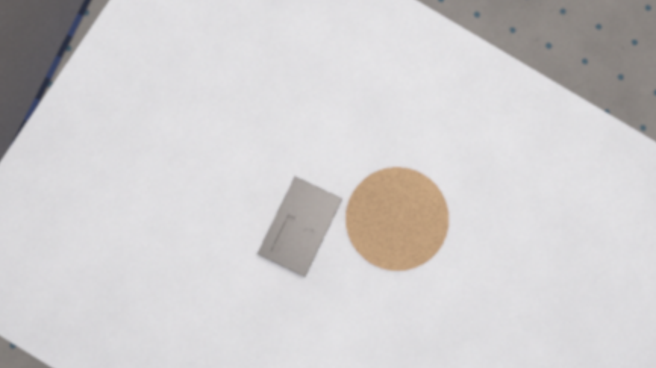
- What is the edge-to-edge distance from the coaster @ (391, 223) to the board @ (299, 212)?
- 0.5 centimeters
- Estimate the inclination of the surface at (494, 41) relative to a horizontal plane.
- 6°
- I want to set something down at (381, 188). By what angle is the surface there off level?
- 0°
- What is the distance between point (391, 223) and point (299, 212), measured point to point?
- 7.8 centimeters
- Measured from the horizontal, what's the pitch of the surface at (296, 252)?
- 0°
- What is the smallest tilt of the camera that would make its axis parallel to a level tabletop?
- 85°
